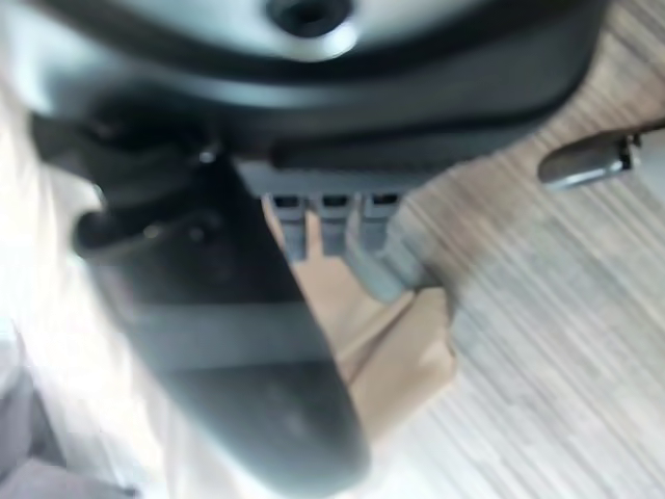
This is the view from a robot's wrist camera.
the spot at column 304, row 316 depth value (inches) = 2.9
the spot at column 423, row 318 camera range (inches) = 22.2
farther of the spot at column 192, row 21 and the spot at column 428, row 345 = spot at column 428, row 345
the spot at column 639, row 229 range from camera (inches) = 16.4
the spot at column 590, row 306 distance from viewpoint (inches) = 19.2
the spot at column 291, row 137 z-depth (inches) = 2.4
